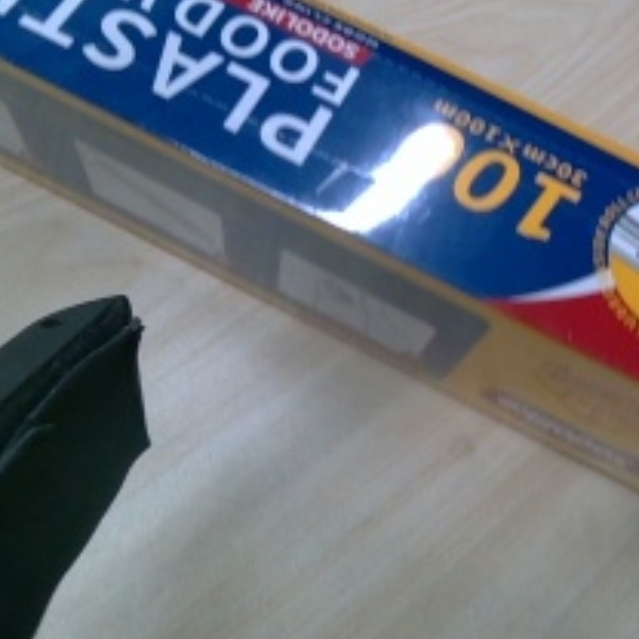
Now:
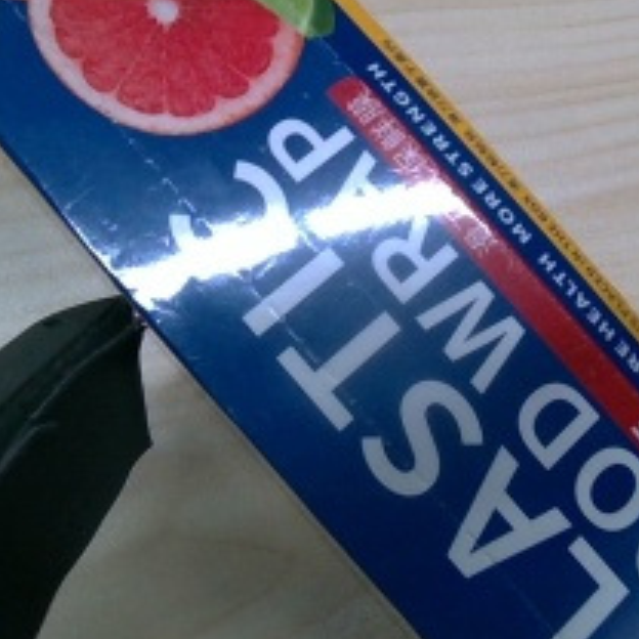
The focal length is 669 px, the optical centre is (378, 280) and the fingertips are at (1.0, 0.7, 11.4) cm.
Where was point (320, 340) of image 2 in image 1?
[41, 7]
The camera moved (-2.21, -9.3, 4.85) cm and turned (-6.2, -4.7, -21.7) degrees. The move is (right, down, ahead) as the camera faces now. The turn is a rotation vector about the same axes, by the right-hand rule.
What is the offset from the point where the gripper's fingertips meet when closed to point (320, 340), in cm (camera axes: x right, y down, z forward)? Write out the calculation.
Match in image 1: (41, 7)
Lens distortion: small
Without the rotation = (41, 7) rotated by (6.2, 4.7, 21.7) degrees = (228, -171)
Disparity in y = -171 - 340 = -511 px
Pixels from centre = -171 - 280 = -451 px
Depth = (focal length * move down - pixels from centre * move ahead) / disparity = (669 * (-9.3) - (-451) * 4.85) / (-511) = (-6221.7 - (-2187.35)) / (-511) = -4034.35 / (-511) = 7.9 cm
Right of the camera = (x - centre x) * depth / focal length = (320 - 378) * 7.9 / 669 = -0.7 cm
Down from the camera = (y - centre y) * depth / focal length = (340 - 280) * 7.9 / 669 = 0.7 cm
Offset = (right, down, depth) - fingertips = (-0.7, 0.7, 7.9) - (1.0, 0.7, 11.4) = (-1.7, 0.0, -3.5) cm
Would closing now pinch that exact spot? maybe
